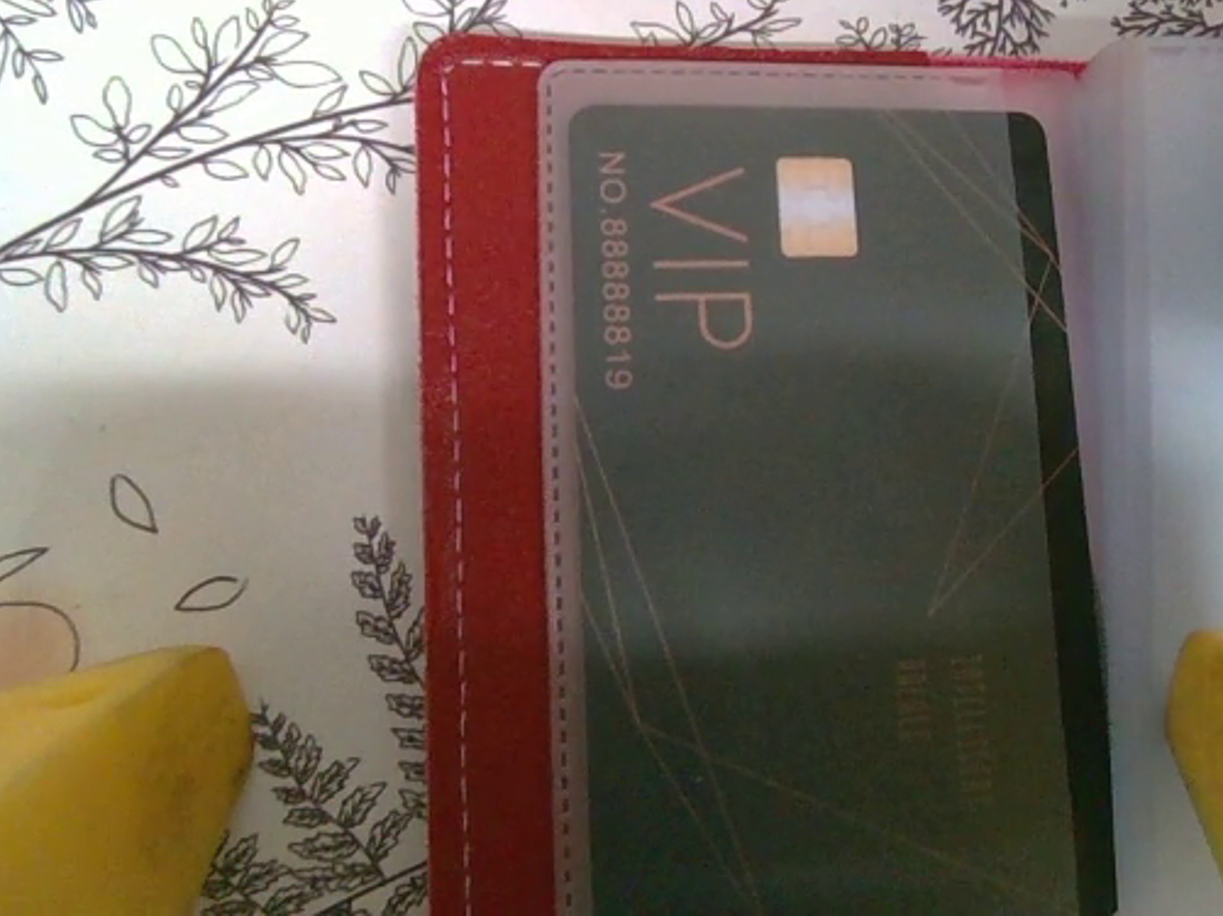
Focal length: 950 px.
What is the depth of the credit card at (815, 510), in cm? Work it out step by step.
Actual size ~ 5.4 cm
Edge pixels: (577, 510), (1082, 510)
Size in pixels = 1082 - 577 = 505 px
Depth = focal length * actual size / size in pixels = 950 * 5.4 / 505 = 10.2 cm
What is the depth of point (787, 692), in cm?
9.4
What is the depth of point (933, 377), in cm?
10.1
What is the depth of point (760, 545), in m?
0.096
